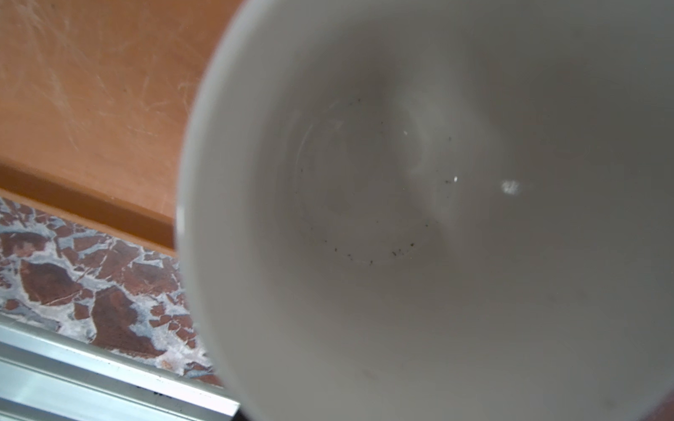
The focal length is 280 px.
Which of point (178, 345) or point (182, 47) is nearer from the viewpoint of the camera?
point (182, 47)

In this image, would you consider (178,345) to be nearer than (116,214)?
No

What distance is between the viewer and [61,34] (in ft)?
0.352

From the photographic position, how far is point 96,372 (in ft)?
0.452

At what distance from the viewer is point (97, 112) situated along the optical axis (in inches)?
4.45

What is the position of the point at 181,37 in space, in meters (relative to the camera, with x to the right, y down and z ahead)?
(-0.060, -0.063, 0.110)

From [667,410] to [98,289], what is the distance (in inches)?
12.48

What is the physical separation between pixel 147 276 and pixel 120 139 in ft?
0.192

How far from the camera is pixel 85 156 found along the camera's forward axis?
116 millimetres

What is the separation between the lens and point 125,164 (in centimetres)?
11.7

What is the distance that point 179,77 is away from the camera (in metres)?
0.113

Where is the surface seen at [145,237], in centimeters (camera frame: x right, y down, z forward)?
(-7.9, 1.0, 11.5)

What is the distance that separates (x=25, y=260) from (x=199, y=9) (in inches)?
5.12

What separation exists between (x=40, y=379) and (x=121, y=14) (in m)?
0.166

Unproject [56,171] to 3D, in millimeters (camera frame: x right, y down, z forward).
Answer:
(-117, -15, 116)

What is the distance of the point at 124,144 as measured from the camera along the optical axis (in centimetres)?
11.6

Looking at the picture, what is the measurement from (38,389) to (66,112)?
0.131 m

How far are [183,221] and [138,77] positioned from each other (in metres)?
0.104

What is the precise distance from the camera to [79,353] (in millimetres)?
136

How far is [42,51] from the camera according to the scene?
0.108m

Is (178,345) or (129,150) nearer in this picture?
(129,150)
